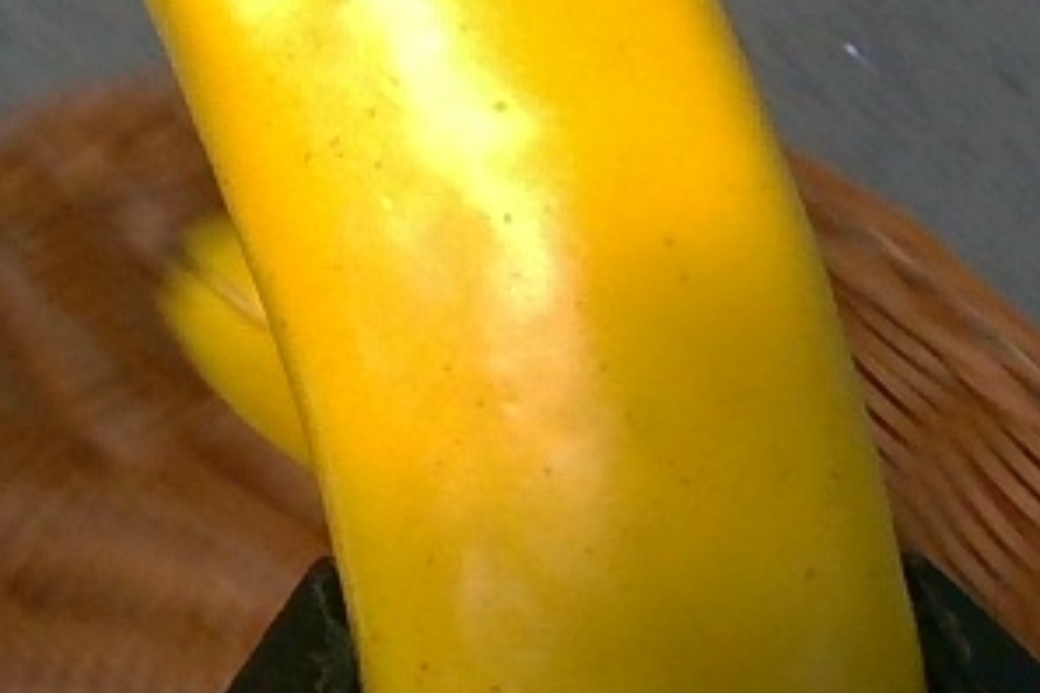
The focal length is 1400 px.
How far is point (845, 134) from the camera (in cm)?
33.1
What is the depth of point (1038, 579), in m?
0.226
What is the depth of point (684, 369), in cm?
7.6
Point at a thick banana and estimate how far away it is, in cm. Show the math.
Pixel: (449, 47)
Edges: (266, 304), (788, 183)
Size in the image = sqrt((788 - 266)^2 + (304 - 183)^2) = 536 px
Physical size: about 3.2 cm
Depth = focal length * physical size / size in the image = 1400 * 3.2 / 536 = 8.4 cm
